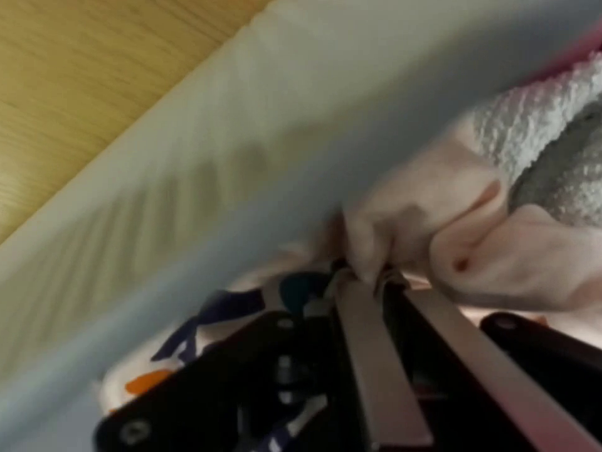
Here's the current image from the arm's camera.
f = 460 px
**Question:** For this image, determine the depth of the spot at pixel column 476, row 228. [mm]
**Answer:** Around 142 millimeters.

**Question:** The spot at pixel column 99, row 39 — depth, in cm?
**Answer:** Around 16.2 centimeters.

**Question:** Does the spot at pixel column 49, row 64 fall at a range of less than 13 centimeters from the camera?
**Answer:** No.

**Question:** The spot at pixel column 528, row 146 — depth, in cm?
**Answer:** Around 14.6 centimeters.

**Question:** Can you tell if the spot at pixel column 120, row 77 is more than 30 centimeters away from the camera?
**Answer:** No.

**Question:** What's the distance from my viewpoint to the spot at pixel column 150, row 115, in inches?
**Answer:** Around 7.0 inches.

